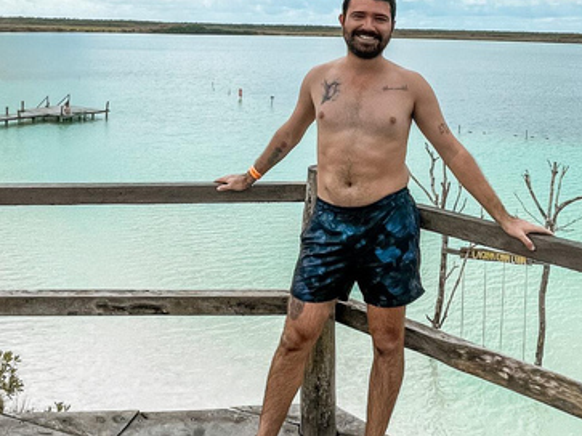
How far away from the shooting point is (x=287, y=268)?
60.2ft

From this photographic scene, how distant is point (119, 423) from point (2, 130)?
130ft

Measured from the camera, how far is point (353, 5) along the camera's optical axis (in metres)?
2.75

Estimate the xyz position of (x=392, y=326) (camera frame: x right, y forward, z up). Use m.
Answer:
(0.40, 2.88, -0.43)

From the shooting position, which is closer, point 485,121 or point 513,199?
point 513,199

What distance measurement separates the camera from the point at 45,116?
43.6 metres

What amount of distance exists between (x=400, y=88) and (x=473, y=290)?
15565 mm

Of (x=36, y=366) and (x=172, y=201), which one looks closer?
(x=172, y=201)

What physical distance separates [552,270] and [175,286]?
9.45 meters

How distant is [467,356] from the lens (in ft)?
9.55

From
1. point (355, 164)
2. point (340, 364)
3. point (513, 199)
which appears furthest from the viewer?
point (513, 199)

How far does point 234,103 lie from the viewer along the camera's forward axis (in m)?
64.7

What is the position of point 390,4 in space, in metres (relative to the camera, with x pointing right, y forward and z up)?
(0.40, 2.80, 0.86)

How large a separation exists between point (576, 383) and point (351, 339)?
39.8 feet

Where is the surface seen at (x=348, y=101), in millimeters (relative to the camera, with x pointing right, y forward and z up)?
(230, 2821, 471)

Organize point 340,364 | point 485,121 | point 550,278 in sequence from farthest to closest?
point 485,121
point 550,278
point 340,364

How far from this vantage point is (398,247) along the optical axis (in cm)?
281

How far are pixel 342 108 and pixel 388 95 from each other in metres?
0.19

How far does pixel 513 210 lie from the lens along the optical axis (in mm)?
25607

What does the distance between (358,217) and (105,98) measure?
212 feet

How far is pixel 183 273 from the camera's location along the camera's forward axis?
1759 cm

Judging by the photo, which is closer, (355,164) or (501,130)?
(355,164)

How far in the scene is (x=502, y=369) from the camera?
282cm
